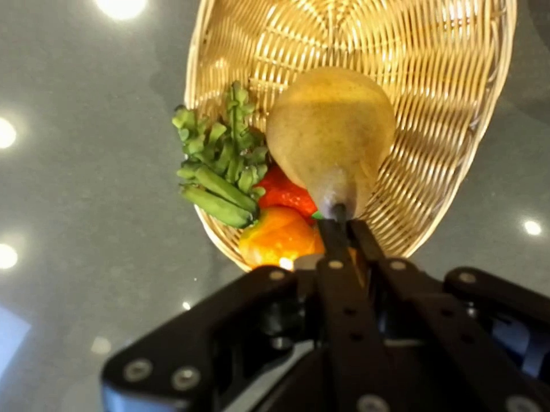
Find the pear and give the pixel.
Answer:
(331,132)

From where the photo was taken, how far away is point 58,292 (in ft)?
1.10

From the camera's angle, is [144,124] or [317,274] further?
[144,124]

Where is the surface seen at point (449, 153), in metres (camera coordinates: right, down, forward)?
(0.102, -0.031, 0.247)

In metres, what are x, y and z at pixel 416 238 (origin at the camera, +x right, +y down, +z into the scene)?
(0.088, 0.021, 0.265)

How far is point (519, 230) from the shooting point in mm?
332

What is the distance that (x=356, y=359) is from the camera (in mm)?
81

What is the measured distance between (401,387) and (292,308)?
0.155 ft

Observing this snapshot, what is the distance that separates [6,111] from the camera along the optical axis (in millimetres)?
268

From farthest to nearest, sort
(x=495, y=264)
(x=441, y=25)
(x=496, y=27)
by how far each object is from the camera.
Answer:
(x=495, y=264) > (x=441, y=25) > (x=496, y=27)

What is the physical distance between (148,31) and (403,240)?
0.669 ft

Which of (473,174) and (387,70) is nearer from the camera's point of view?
(387,70)

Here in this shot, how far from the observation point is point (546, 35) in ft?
0.87

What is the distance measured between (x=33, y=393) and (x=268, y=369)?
376 millimetres

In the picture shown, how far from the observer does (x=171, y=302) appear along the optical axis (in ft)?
1.14

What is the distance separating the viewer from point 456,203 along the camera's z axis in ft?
1.04

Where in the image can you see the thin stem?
(338, 210)

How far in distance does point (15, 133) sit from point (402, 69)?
253mm

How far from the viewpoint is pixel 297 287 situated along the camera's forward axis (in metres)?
0.12
